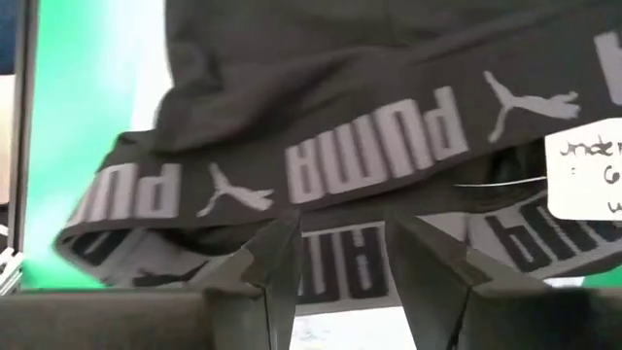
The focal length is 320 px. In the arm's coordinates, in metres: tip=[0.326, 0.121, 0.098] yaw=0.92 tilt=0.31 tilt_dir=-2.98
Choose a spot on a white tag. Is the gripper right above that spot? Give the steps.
White tag: at (570, 202)
Where the gripper would land: (347, 212)
Offset right in the picture ≈ 0.082 m
Offset up in the picture ≈ 0.008 m
Picture right, in the arm's axes = (cos(yaw), sin(yaw)) = (cos(0.92), sin(0.92)) = (0.606, 0.796)
Picture up, in the arm's axes = (-sin(yaw), cos(yaw)) = (-0.796, 0.606)
Move = offset right × picture right + offset up × picture up = 0.082 × (0.606, 0.796) + 0.008 × (-0.796, 0.606) = (0.043, 0.070) m
Target = tip + move = (0.326, 0.121) + (0.043, 0.070) = (0.369, 0.191) m
Length of the move = √(0.043² + 0.070²) = 0.082 m
Lined up (within 0.02 m)? 0.082 ≥ 0.02, so no
